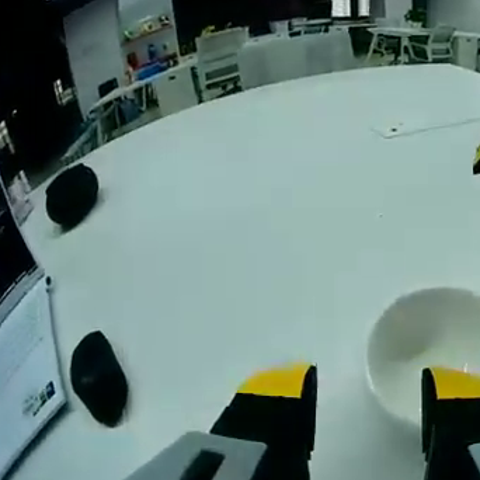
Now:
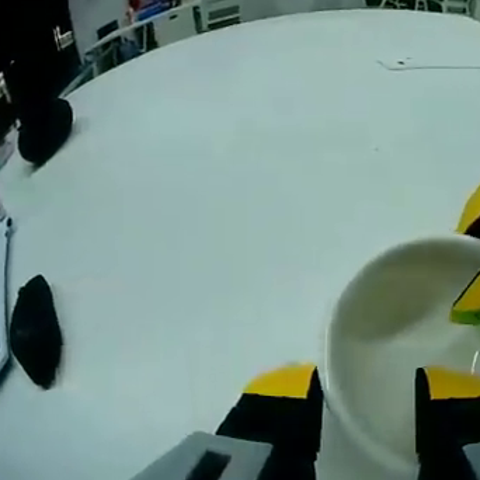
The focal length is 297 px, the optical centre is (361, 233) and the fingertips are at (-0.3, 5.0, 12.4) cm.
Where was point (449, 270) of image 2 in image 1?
[451, 311]
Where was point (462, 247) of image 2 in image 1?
[459, 293]
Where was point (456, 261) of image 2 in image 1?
[455, 305]
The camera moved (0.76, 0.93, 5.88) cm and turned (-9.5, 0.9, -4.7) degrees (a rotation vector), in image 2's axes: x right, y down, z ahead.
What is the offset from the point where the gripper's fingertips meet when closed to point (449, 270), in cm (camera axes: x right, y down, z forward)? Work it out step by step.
In image 1: (451, 311)
Lens distortion: too large to triangulate
Depth by eye ≈ 13.7 cm
Right of the camera = (x - centre x) · depth / focal length = (449 - 361) · 13.7 / 297 = 4.1 cm
Down from the camera = (y - centre y) · depth / focal length = (270 - 233) · 13.7 / 297 = 1.7 cm
Offset = (right, down, depth) - fingertips = (4.1, 1.7, 13.7) - (-0.3, 5.0, 12.4) = (4.4, -3.3, 1.3) cm
Would the fingertips close on that exact spot? no
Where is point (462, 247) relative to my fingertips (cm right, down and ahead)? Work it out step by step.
In image 1: (459, 293)
Lens distortion: too large to triangulate
Depth by eye ≈ 12.9 cm
Right of the camera ≈ 4.6 cm
Down from the camera ≈ 0.6 cm
Offset = (right, down, depth) - fingertips = (4.6, 0.6, 12.9) - (-0.3, 5.0, 12.4) = (4.9, -4.4, 0.5) cm
Would the fingertips close on that exact spot? no
